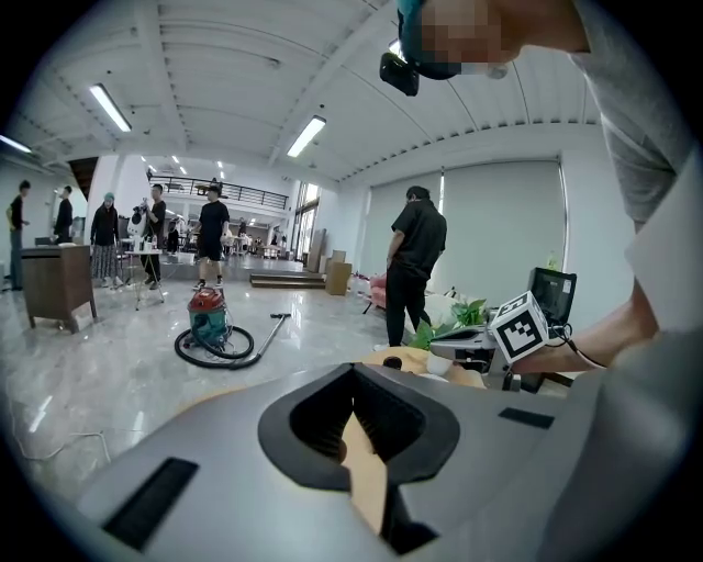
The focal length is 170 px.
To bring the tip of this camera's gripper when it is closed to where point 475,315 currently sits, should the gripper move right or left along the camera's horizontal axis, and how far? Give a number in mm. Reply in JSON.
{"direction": "right", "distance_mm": 455}

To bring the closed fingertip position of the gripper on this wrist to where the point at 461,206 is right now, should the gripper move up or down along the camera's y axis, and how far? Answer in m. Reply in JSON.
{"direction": "up", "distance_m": 1.195}

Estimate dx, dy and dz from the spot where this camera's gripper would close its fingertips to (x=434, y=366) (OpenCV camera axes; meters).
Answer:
(0.296, 0.244, 0.413)

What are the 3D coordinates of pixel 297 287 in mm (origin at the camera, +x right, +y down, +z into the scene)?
(-1168, 81, 3608)

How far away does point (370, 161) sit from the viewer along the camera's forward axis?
9.735 feet

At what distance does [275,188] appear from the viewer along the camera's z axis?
5.671m

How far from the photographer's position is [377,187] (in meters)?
3.405

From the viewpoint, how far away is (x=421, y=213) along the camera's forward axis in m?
1.184

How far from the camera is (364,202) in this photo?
351.2 centimetres

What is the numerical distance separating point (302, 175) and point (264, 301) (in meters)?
3.085

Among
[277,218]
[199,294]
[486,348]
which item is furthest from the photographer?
[277,218]

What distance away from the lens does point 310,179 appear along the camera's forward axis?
3.632m

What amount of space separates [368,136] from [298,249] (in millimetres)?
4542

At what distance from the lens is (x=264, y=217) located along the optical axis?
5.948 m

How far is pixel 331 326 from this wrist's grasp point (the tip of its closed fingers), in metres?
1.925

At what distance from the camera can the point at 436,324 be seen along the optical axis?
75.03 inches

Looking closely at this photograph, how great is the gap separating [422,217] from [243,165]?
3839 mm

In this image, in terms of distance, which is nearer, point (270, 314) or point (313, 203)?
point (270, 314)

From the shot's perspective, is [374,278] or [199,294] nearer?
[199,294]

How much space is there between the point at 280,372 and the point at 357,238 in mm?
3138

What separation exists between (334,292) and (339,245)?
130.5 cm

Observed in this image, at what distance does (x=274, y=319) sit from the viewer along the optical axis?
1839mm

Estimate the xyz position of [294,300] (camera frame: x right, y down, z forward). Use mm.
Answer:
(-929, 287, 2741)

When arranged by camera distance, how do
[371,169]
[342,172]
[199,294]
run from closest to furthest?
[199,294] → [371,169] → [342,172]

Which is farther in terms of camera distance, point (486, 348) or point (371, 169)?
point (371, 169)

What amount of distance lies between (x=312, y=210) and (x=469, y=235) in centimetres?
501.4

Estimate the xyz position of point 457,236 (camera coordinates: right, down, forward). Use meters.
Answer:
(1.592, -0.694, 2.156)
